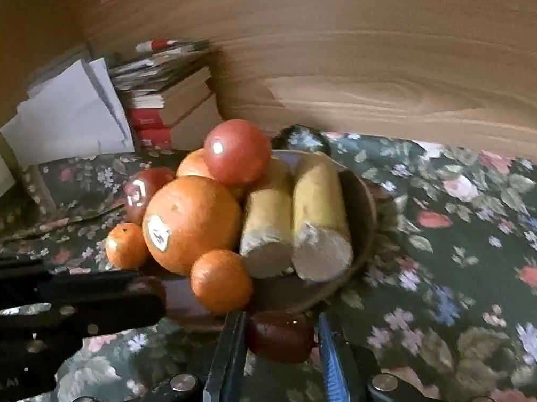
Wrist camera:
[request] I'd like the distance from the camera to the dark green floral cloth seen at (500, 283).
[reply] 179 mm
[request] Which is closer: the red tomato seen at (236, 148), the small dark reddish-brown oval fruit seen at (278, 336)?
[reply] The small dark reddish-brown oval fruit
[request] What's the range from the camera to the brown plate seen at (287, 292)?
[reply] 191 mm
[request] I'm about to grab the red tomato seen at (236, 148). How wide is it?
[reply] 44 mm
